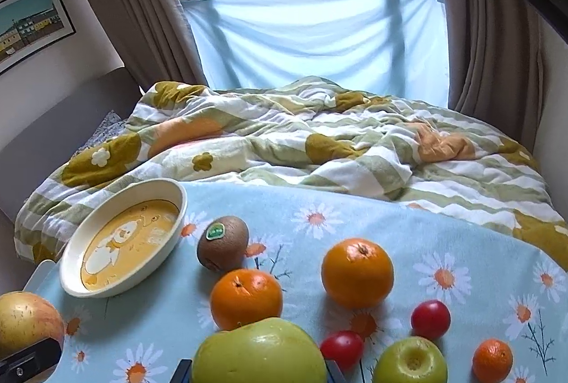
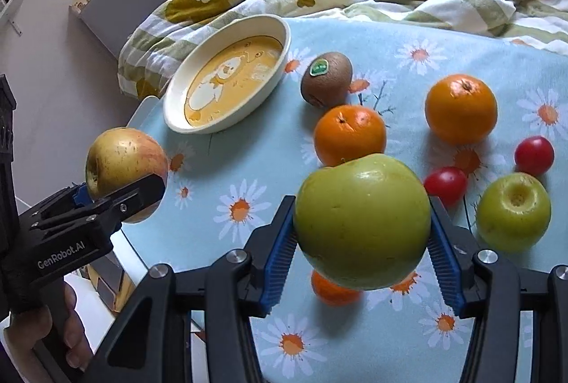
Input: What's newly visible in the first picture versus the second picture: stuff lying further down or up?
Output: up
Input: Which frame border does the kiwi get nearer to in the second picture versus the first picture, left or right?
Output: right
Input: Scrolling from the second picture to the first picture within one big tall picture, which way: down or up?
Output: up
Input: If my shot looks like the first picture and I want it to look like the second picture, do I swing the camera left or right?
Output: left
